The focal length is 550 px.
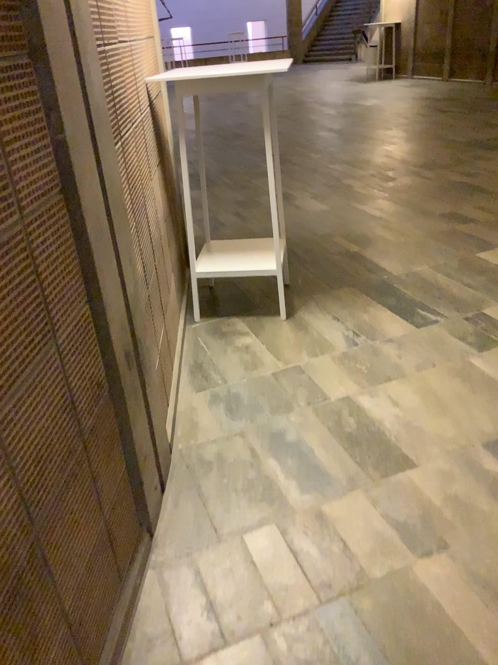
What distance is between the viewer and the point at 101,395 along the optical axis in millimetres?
1344

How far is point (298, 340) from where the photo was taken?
2.65 metres

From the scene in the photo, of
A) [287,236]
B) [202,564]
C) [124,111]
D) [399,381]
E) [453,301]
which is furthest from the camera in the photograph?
[287,236]

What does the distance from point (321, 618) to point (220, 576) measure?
0.98 feet

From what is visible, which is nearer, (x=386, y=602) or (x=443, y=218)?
(x=386, y=602)

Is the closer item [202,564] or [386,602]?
[386,602]

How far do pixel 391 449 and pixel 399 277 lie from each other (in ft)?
4.90

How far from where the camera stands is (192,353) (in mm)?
2639

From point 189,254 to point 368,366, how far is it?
1047mm

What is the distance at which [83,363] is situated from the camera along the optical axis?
124 centimetres

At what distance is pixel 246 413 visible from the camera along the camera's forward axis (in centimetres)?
219

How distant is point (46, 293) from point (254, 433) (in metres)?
1.19

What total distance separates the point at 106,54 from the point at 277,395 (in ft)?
4.53

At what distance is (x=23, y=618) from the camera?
962mm

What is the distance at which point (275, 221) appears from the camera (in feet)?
9.64

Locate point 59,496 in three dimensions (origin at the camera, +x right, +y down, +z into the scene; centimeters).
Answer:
(-38, 34, 110)

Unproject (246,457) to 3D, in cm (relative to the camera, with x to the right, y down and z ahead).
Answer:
(-1, 47, 197)

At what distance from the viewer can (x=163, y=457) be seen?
1976 millimetres

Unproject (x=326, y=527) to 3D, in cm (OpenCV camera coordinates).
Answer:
(24, 61, 167)

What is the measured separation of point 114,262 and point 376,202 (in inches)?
132

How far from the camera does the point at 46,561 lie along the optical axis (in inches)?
41.2

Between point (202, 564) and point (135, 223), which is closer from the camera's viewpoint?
point (202, 564)

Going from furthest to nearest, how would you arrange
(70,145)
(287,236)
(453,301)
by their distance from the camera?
(287,236) → (453,301) → (70,145)
